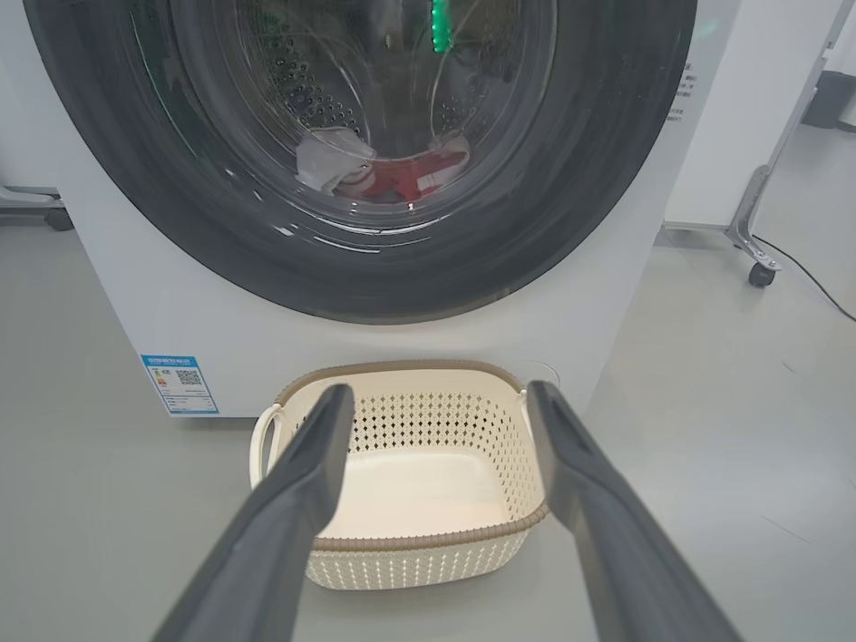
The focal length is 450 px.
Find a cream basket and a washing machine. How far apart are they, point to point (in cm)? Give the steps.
Cream basket: pixel (442, 495), depth ≈ 51.4 cm
Washing machine: pixel (365, 173), depth ≈ 44.9 cm
Offset across the image ≈ 35.9 cm
Depth offset = 51.4 − 44.9 = 6.5 cm
Distance = √(offset across the image² + depth offset²) = √(35.9² + 6.5²) = 36.5 cm
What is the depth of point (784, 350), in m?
0.795
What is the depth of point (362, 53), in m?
0.392
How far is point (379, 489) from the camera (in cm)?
51.7
